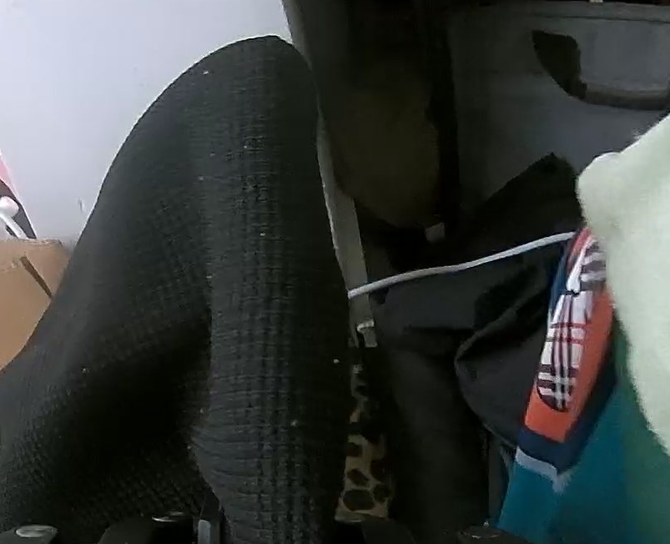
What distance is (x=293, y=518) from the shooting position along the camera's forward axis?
0.08 m

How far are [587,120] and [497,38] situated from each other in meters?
0.12

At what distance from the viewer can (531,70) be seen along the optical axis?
579mm

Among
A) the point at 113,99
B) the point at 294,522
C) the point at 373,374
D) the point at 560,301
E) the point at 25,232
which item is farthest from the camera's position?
the point at 25,232

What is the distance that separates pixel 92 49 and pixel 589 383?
382 mm

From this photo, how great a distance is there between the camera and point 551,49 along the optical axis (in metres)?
0.57

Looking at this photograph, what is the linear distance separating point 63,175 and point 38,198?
3.2 cm

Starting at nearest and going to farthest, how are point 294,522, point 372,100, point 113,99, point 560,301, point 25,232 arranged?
1. point 294,522
2. point 560,301
3. point 113,99
4. point 25,232
5. point 372,100

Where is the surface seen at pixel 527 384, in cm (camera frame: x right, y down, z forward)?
(13.8, 7.7, 42.6)

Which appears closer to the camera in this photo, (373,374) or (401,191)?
(373,374)

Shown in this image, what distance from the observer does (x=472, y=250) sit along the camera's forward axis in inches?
23.80

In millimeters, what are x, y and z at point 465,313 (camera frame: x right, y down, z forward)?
(101, 30, 474)

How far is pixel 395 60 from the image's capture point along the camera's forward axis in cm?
64.8

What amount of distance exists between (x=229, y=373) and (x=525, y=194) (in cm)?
55.9

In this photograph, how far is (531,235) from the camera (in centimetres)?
56.4

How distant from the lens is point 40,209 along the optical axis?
465 mm

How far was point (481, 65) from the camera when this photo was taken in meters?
0.59

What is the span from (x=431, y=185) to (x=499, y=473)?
0.39 metres

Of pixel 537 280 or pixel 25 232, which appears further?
pixel 25 232

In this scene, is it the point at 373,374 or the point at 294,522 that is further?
the point at 373,374

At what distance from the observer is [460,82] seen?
1.982ft

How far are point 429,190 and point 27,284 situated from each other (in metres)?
0.45

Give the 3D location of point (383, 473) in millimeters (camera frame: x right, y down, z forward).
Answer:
(34, 131, 397)
